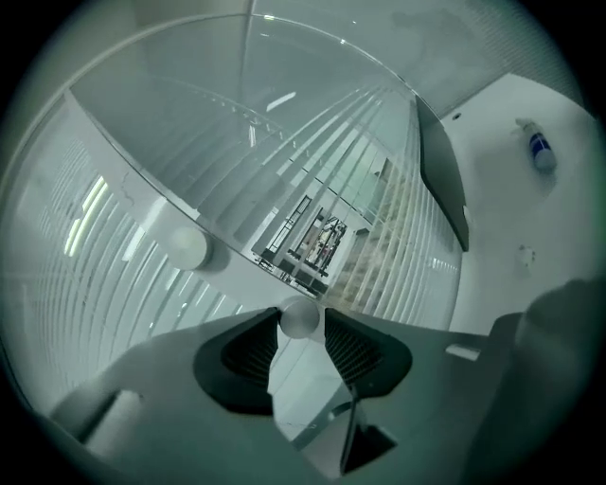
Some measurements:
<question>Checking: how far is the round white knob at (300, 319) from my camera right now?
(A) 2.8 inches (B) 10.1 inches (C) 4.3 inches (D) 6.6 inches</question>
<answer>(C)</answer>
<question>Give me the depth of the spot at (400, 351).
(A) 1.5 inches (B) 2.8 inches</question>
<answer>(A)</answer>
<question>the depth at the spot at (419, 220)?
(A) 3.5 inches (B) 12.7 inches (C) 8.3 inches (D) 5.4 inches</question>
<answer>(C)</answer>
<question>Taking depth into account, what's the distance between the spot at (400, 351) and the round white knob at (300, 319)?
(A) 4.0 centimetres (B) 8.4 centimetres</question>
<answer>(B)</answer>
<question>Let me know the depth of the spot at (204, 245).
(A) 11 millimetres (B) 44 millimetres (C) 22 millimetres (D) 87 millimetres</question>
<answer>(D)</answer>
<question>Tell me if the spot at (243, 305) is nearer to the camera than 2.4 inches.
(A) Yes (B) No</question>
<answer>(B)</answer>
